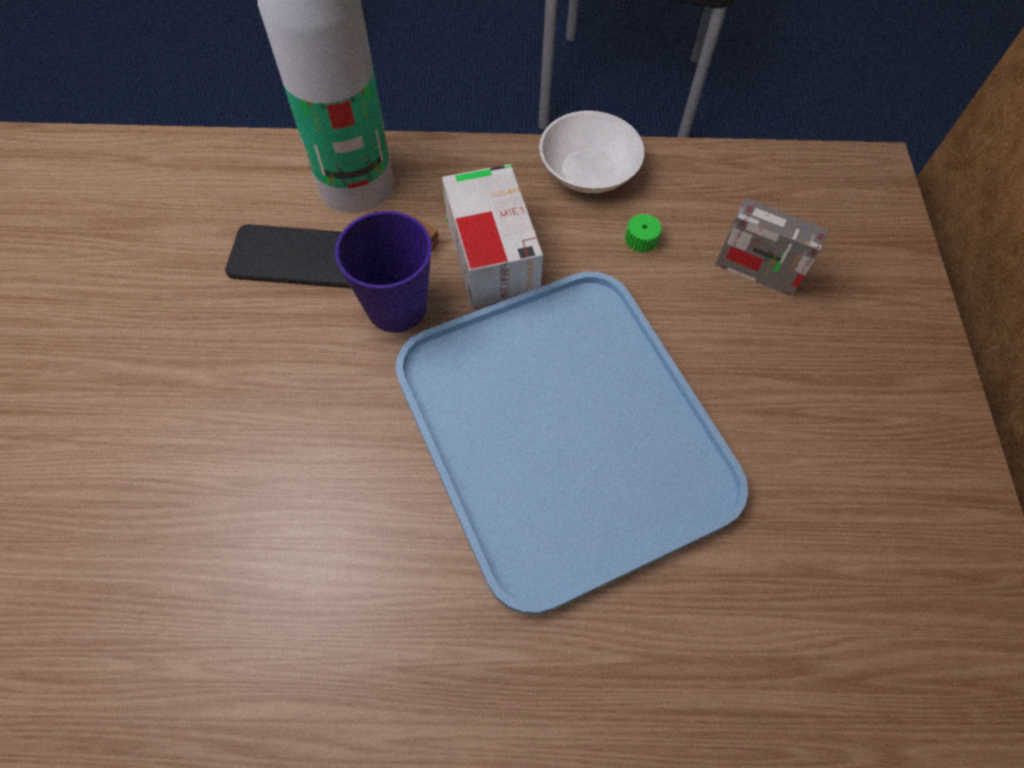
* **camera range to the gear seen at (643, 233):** 78.7 cm
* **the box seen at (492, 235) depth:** 72.4 cm
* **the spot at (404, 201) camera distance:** 83.1 cm
